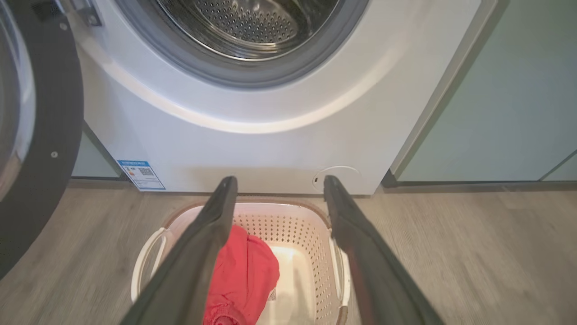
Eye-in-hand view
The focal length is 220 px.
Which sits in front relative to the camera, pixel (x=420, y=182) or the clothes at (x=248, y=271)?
The clothes at (x=248, y=271), I think.
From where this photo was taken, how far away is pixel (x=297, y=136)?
Looks like 414 millimetres.
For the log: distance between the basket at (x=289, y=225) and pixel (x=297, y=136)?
Best guess: 175 millimetres.
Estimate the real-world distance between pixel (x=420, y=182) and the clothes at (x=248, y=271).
Somewhere around 452 millimetres.
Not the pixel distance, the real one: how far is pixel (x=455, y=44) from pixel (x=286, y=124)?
270 millimetres
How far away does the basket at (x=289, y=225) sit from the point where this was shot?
Looks like 441 millimetres.
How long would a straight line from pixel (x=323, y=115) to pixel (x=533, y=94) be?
Roughly 360 millimetres.
